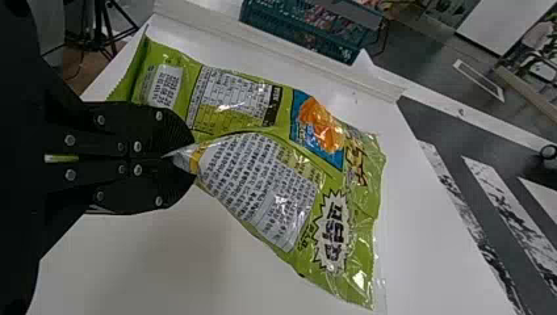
Between the spot at (423, 116) and the spot at (490, 63), the lens is nearest to the spot at (423, 116).
The scene depth at the spot at (523, 240) is 2.00 m.
The vector from the spot at (423, 116) to the spot at (354, 49) has a length of 2.59 m.
The spot at (540, 164) has a depth from the camera of 3.34 m.
In terms of distance to the camera, between the spot at (409, 214) and the spot at (338, 91) the larger belongs to the spot at (338, 91).
Seen from the camera, the spot at (354, 49) lies at a depth of 0.68 m.
